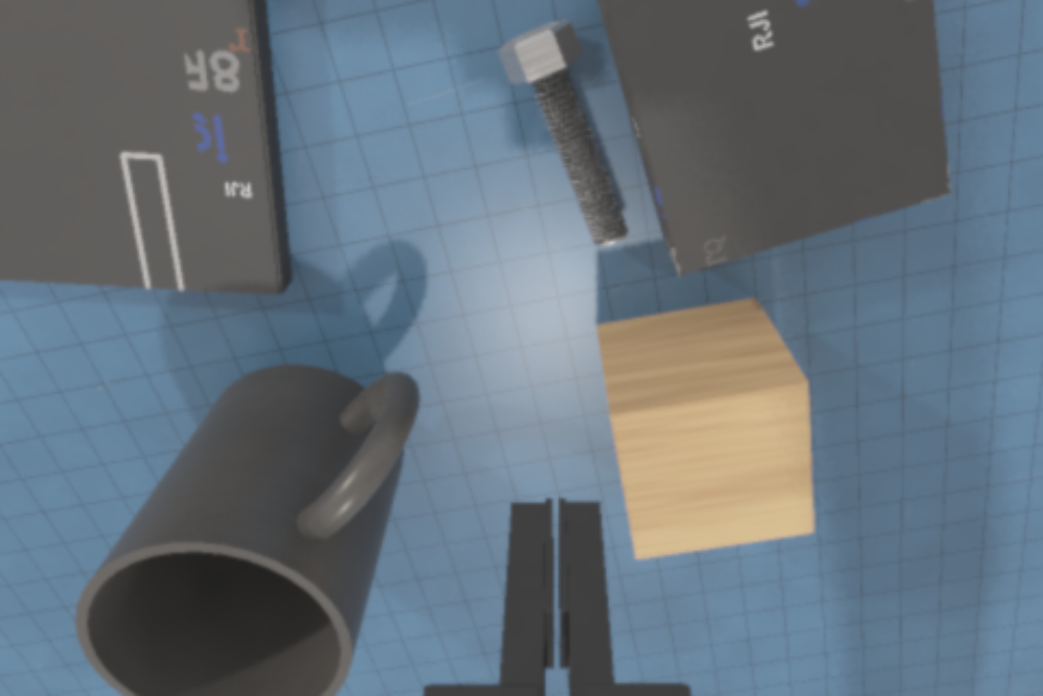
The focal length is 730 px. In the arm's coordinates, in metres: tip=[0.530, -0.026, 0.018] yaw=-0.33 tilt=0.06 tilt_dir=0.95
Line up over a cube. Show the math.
Cube: at (707, 429)
Spot straight below the gripper: (548, 292)
Error right in the image: about 0.044 m
Error up in the image: about -0.017 m
Image right, in the arm's axes = (cos(yaw), sin(yaw)) = (cos(-0.33), sin(-0.33)) = (0.946, -0.324)
Image up, in the arm's axes = (-sin(yaw), cos(yaw)) = (0.324, 0.946)
Move = error right * image right + error up * image up = 0.044 * (0.946, -0.324) + (-0.017) * (0.324, 0.946) = (0.036, -0.030) m
New position = tip + move = (0.530, -0.026) + (0.036, -0.030) = (0.566, -0.056) m
Length of the move = sqrt(0.036^2 + (-0.030)^2) = 0.047 m
Lined up before moving (within 0.02 m)? 0.047 >= 0.02, so no
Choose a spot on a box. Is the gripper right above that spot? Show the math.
Box: at (785, 79)
Spot straight below the gripper: (548, 292)
Error right in the image: about 0.061 m
Error up in the image: about 0.074 m
Image right, in the arm's axes = (cos(yaw), sin(yaw)) = (cos(-0.33), sin(-0.33)) = (0.946, -0.324)
Image up, in the arm's axes = (-sin(yaw), cos(yaw)) = (0.324, 0.946)
Move = error right * image right + error up * image up = 0.061 * (0.946, -0.324) + 0.074 * (0.324, 0.946) = (0.082, 0.050) m
New position = tip + move = (0.530, -0.026) + (0.082, 0.050) = (0.612, 0.024) m
Length of the move = sqrt(0.082^2 + 0.050^2) = 0.096 m
Lined up (within 0.02 m)? 0.096 >= 0.02, so no
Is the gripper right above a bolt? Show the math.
Bolt: at (568, 122)
Spot straight below the gripper: (548, 292)
Error right in the image: about 0.006 m
Error up in the image: about 0.060 m
Image right, in the arm's axes = (cos(yaw), sin(yaw)) = (cos(-0.33), sin(-0.33)) = (0.946, -0.324)
Image up, in the arm's axes = (-sin(yaw), cos(yaw)) = (0.324, 0.946)
Move = error right * image right + error up * image up = 0.006 * (0.946, -0.324) + 0.060 * (0.324, 0.946) = (0.025, 0.055) m
New position = tip + move = (0.530, -0.026) + (0.025, 0.055) = (0.555, 0.029) m
Length of the move = sqrt(0.025^2 + 0.055^2) = 0.060 m
Lined up (within 0.02 m)? 0.060 >= 0.02, so no
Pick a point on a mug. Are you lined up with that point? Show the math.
Mug: at (259, 512)
Spot straight below the gripper: (548, 292)
Error right in the image: about -0.077 m
Error up in the image: about -0.028 m
Image right, in the arm's axes = (cos(yaw), sin(yaw)) = (cos(-0.33), sin(-0.33)) = (0.946, -0.324)
Image up, in the arm's axes = (-sin(yaw), cos(yaw)) = (0.324, 0.946)
Move = error right * image right + error up * image up = -0.077 * (0.946, -0.324) + (-0.028) * (0.324, 0.946) = (-0.082, -0.002) m
New position = tip + move = (0.530, -0.026) + (-0.082, -0.002) = (0.448, -0.028) m
Length of the move = sqrt((-0.082)^2 + (-0.002)^2) = 0.082 m
Lined up (within 0.02 m)? 0.082 >= 0.02, so no
